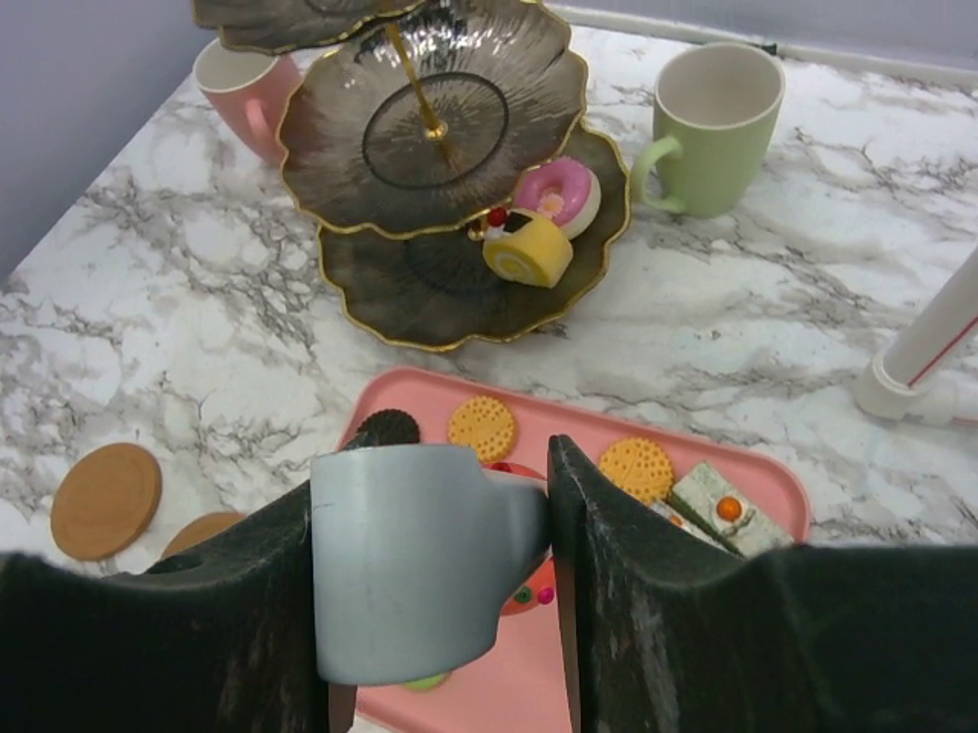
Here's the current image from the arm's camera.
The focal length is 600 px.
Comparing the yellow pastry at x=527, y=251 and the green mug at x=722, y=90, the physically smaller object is the yellow pastry.
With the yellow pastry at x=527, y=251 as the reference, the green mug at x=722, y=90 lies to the right in the picture.
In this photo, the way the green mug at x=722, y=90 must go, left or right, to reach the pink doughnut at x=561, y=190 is left.
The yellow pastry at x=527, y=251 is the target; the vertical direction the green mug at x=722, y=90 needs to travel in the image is down.
